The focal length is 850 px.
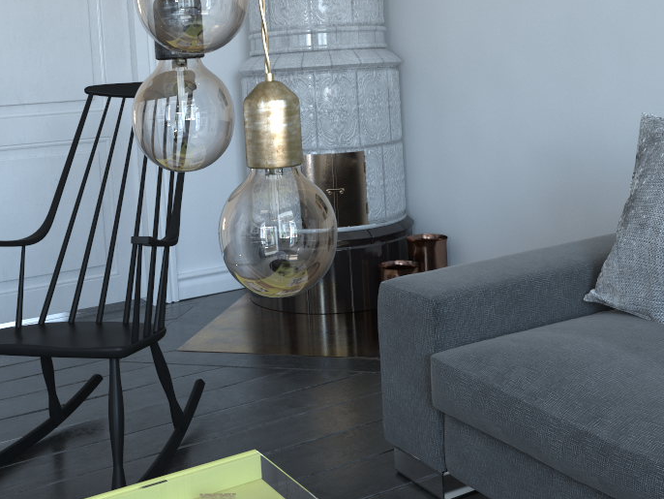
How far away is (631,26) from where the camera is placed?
274cm

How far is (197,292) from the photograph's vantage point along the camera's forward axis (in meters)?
3.98

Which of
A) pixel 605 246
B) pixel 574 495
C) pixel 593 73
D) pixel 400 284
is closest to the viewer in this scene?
pixel 574 495

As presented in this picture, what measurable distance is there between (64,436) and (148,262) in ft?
4.68

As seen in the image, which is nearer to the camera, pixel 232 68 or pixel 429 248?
pixel 429 248

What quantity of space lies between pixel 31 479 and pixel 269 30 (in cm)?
203

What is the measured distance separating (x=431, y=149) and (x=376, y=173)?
0.30m

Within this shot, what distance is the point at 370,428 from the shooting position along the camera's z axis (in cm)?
249

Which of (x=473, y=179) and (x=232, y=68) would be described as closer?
(x=473, y=179)

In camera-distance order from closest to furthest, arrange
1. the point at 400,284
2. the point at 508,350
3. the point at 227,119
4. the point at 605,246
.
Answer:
the point at 227,119, the point at 508,350, the point at 400,284, the point at 605,246

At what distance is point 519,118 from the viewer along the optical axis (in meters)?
3.24

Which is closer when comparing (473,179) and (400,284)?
(400,284)

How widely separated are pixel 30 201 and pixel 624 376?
265 centimetres

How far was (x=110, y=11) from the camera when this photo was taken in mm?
3629

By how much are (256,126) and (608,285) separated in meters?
1.77

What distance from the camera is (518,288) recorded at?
6.86ft

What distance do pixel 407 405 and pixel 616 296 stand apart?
21.9 inches

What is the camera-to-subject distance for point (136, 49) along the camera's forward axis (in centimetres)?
364

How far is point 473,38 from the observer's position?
3.37 metres

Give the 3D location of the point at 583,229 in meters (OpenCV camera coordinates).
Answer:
(0.88, -0.08, 3.08)

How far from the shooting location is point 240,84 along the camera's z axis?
3.96 meters

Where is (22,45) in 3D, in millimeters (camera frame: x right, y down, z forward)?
(-1308, -854, 3454)

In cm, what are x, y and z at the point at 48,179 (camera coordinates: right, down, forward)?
(-122, -29, 361)
